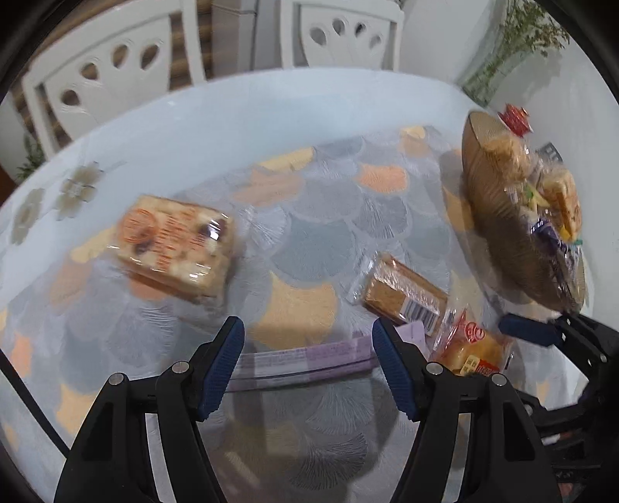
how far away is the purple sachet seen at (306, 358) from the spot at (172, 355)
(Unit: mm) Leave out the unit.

81

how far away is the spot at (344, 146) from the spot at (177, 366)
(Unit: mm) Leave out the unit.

228

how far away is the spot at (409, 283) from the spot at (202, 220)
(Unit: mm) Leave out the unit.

135

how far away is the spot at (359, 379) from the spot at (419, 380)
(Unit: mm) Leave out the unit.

72

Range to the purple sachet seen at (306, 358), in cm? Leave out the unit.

12.7

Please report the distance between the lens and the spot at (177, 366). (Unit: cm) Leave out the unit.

7.1

